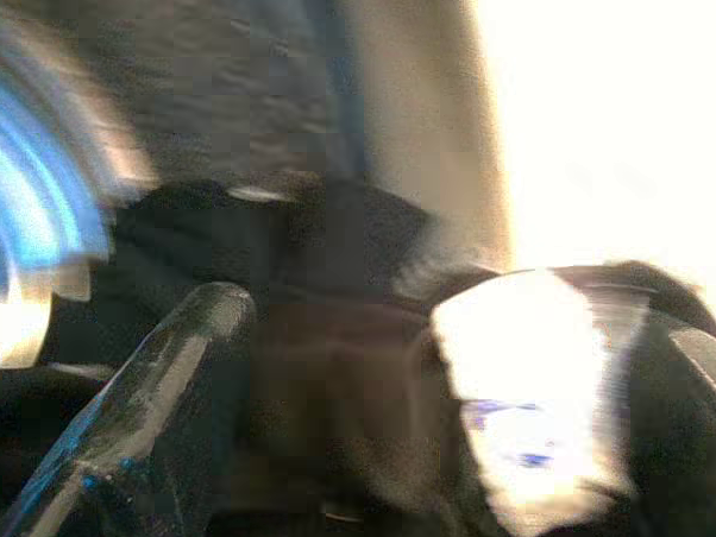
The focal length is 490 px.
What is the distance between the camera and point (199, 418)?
7.1 centimeters
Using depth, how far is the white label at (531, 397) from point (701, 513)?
2.9 centimeters
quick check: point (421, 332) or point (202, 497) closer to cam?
point (202, 497)
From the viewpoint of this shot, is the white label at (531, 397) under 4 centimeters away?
no
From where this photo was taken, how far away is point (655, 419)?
8.0 centimeters
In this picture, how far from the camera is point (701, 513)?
7.2 centimeters
